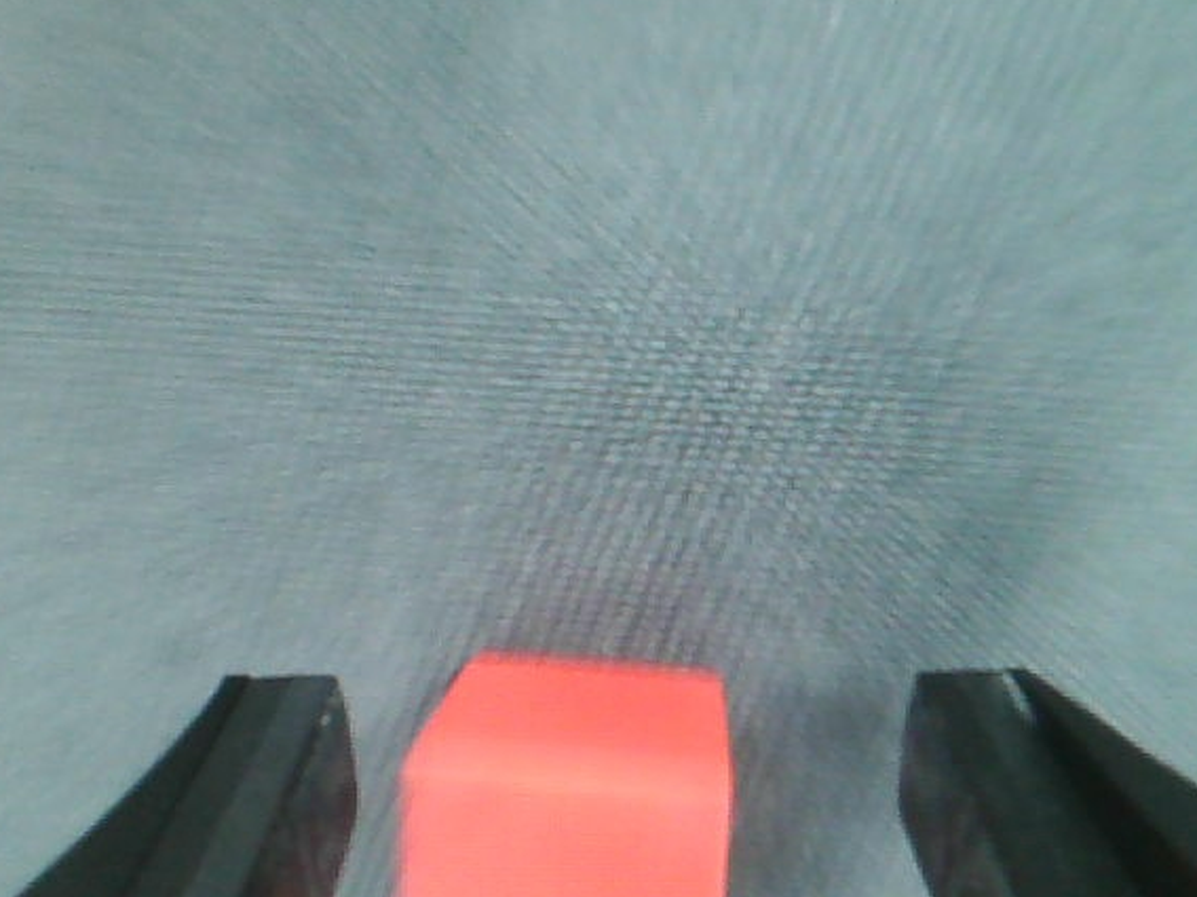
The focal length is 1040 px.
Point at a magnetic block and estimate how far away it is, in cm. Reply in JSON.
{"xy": [568, 779], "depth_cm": 11.0}
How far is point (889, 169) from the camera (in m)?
0.132
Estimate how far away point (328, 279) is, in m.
0.137
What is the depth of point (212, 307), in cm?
13.8
